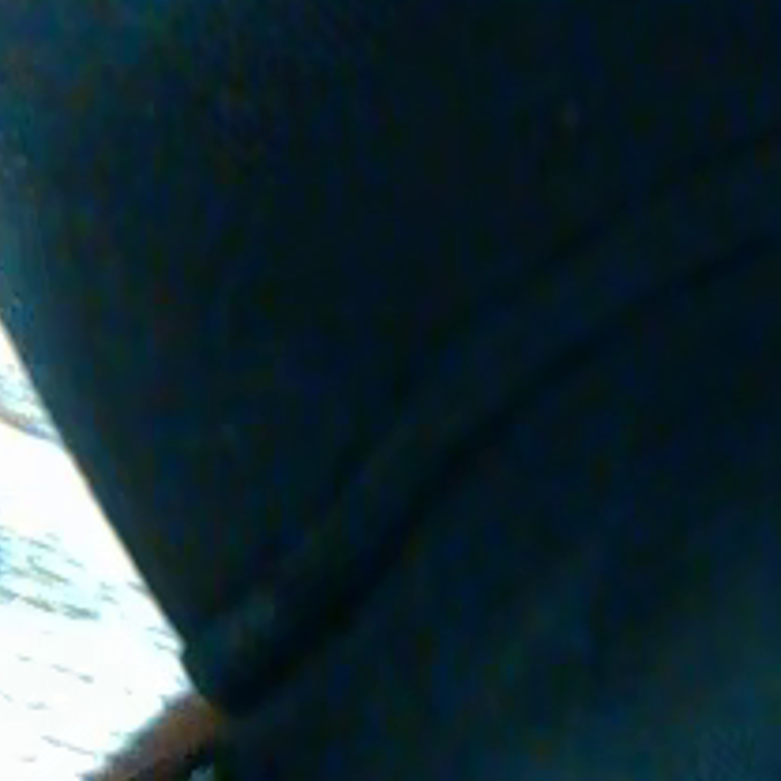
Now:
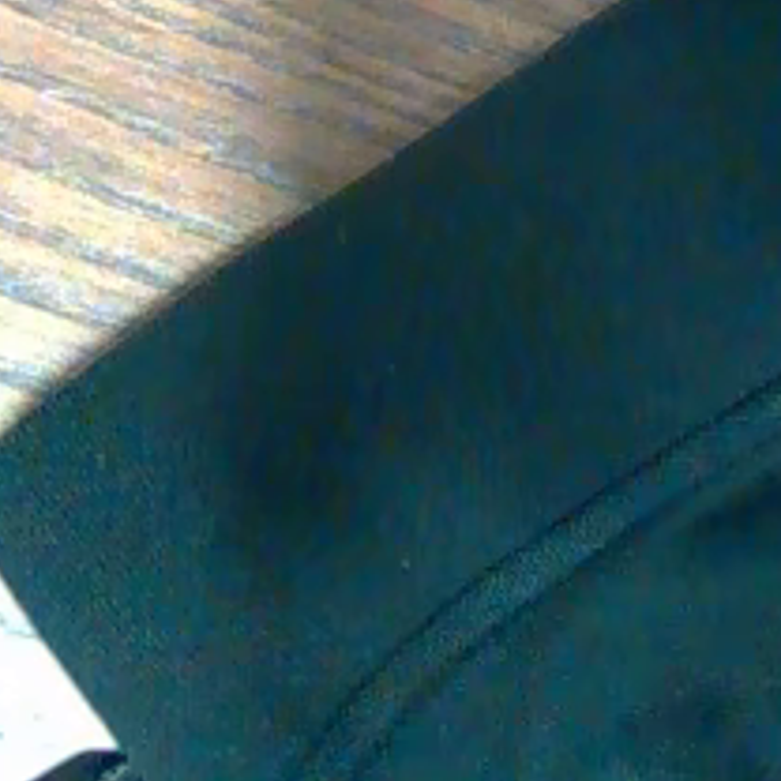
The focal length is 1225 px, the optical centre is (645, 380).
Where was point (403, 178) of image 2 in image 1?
out of view
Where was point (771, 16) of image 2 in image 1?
out of view
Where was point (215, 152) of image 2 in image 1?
out of view
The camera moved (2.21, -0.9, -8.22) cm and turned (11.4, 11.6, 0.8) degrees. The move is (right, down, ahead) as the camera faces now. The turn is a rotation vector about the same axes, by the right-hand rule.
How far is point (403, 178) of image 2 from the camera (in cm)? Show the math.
Match in image 1: out of view, so can't triangulate
Depth ≈ 17.3 cm
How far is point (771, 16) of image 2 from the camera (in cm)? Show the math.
Match in image 1: out of view, so can't triangulate
Depth ≈ 17.6 cm
